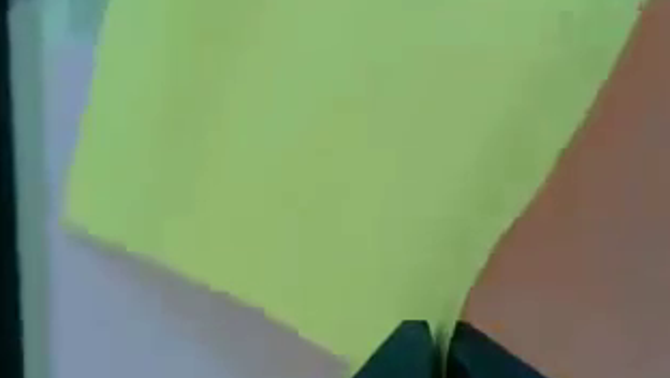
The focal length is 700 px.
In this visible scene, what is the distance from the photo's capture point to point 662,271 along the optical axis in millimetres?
183

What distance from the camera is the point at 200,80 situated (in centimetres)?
29.6

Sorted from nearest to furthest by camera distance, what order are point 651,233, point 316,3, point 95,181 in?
1. point 651,233
2. point 316,3
3. point 95,181

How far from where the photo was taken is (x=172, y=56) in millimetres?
308

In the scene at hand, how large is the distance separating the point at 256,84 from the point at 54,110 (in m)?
0.142

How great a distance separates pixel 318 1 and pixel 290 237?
8.8cm

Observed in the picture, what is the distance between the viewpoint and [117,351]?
1.020 feet

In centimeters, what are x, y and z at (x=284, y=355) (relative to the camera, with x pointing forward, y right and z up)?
(25.7, -1.9, -6.2)

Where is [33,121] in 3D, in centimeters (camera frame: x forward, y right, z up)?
(37.3, -15.7, 3.5)

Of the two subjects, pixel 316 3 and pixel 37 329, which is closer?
pixel 316 3

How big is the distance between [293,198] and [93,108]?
0.131 metres

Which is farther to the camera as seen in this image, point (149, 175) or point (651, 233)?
point (149, 175)

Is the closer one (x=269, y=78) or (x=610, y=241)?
(x=610, y=241)

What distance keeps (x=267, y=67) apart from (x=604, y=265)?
148 millimetres

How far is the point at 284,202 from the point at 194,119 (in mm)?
62

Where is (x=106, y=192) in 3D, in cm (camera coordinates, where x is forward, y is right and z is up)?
(32.5, -10.4, -0.2)

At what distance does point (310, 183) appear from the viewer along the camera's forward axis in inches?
10.06

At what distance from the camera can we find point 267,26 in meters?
0.278

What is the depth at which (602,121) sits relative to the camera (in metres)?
0.198

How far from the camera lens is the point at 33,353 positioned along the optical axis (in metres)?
0.346

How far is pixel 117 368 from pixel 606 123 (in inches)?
9.05

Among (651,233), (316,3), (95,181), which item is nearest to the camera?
(651,233)

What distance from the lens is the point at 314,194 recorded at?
0.254 metres
